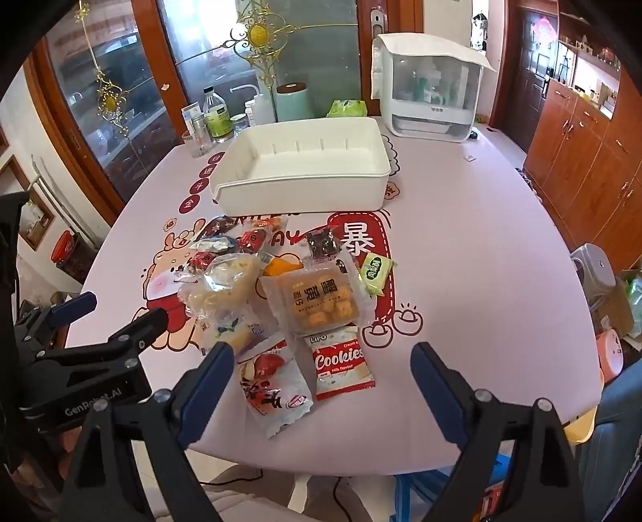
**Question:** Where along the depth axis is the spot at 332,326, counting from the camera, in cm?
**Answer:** 28.0cm, roughly.

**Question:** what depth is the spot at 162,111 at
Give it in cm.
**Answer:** I'd say 132.2cm.

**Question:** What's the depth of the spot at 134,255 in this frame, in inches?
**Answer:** Maybe 16.9in.

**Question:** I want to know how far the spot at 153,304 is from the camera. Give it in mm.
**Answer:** Approximately 355mm.

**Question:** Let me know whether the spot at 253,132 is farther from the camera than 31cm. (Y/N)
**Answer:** Y

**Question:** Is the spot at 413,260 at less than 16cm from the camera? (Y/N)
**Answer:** N

